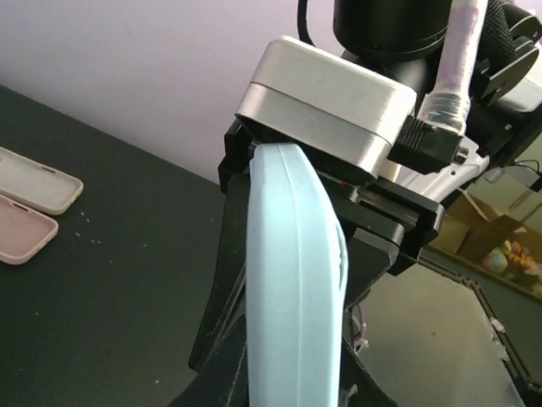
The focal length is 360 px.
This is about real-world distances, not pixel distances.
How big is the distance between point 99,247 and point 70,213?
6.7 centimetres

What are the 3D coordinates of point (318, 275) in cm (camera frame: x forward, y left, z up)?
(6.7, -0.9, -1.3)

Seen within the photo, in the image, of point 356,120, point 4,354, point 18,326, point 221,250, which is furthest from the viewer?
point 18,326

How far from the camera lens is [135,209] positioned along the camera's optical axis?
22.13 inches

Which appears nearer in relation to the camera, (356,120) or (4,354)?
(356,120)

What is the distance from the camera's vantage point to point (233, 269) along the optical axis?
0.14 m

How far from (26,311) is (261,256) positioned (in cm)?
40.8

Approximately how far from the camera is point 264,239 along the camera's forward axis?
0.07 m

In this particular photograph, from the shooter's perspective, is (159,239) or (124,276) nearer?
(124,276)

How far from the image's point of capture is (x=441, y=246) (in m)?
3.06

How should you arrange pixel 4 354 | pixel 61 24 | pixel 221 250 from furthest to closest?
pixel 61 24, pixel 4 354, pixel 221 250

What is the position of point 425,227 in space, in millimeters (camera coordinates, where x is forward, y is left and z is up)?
(151, -65, -10)

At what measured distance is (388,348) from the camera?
58.5 cm

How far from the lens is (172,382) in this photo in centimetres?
38.6

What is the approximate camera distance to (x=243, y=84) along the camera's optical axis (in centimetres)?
68.8

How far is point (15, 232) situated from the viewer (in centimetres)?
43.1

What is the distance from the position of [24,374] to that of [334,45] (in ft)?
2.06

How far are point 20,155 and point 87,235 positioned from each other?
0.565 feet

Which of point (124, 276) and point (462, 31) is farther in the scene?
point (124, 276)

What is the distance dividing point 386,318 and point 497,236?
9.500ft

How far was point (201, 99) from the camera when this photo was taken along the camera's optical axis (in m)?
0.71

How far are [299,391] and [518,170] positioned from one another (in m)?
0.81

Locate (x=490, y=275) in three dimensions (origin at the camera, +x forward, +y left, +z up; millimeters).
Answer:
(3168, -1966, -647)
